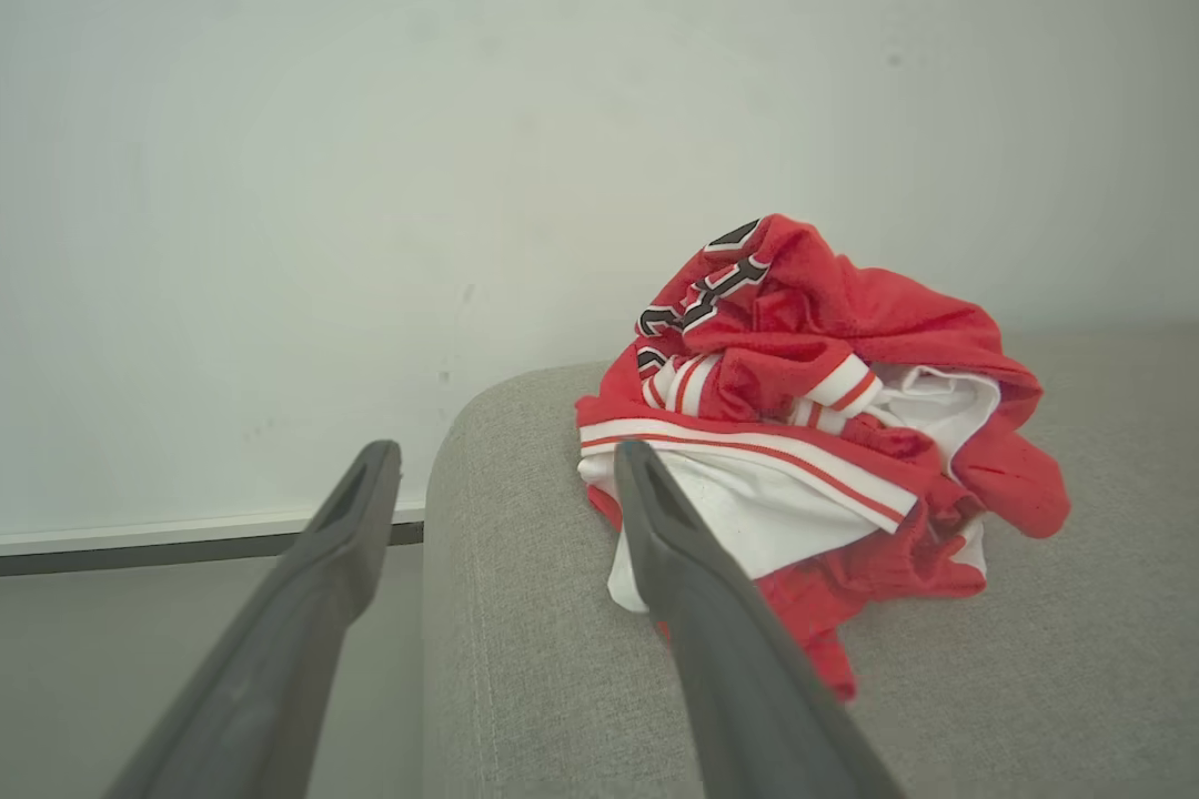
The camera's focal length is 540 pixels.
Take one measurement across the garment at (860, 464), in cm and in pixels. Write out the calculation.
Actual span ~ 19.0 cm
Edges: (649, 306), (981, 555)
Span in pixels = sqrt((981 - 649)**2 + (555 - 306)**2) = 415 px
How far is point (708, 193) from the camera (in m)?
0.48
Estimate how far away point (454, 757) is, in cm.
24.2
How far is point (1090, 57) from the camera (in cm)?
43.4
